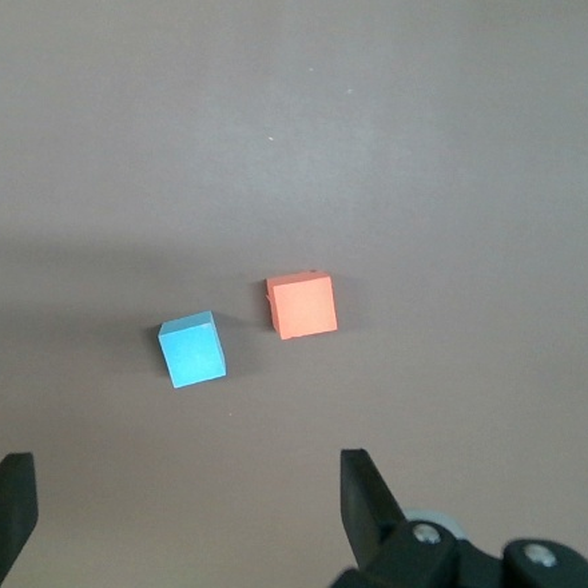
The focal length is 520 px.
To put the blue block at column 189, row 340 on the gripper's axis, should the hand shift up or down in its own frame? The gripper should go down.
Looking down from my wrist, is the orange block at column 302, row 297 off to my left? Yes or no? No.
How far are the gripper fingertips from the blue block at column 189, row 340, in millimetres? 389 millimetres from the fingertips.
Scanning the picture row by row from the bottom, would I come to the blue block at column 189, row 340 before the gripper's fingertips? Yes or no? No.
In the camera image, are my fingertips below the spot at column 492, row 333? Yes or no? Yes.
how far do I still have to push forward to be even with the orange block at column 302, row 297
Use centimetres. Estimated 38.2 centimetres.
